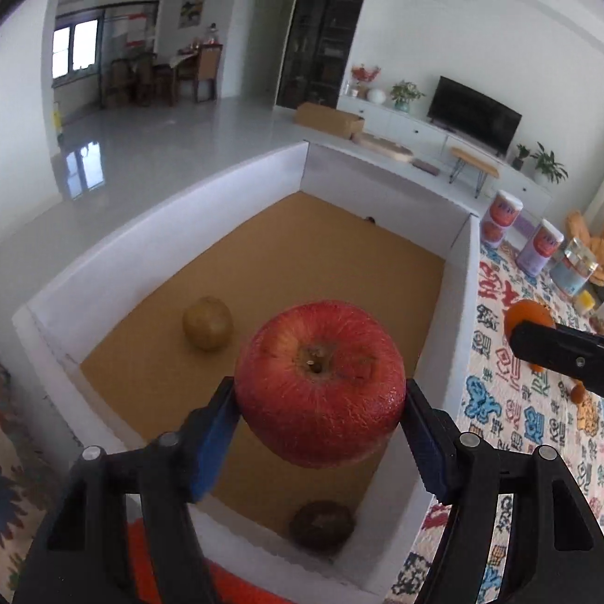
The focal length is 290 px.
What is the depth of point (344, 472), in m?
0.21
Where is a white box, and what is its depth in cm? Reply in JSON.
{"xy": [75, 311], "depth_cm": 18.5}
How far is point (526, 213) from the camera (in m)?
2.16
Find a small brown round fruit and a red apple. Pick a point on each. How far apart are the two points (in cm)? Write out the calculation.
Small brown round fruit: at (206, 321), depth: about 24.0 cm
Red apple: at (320, 386), depth: about 8.8 cm
Offset across the image: about 10.0 cm
Depth offset = 24.0 - 8.8 = 15.2 cm
Straight-line distance = sqrt(offset across the image^2 + depth offset^2) = sqrt(10.0^2 + 15.2^2) = 18.2 cm
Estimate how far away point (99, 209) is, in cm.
119.0
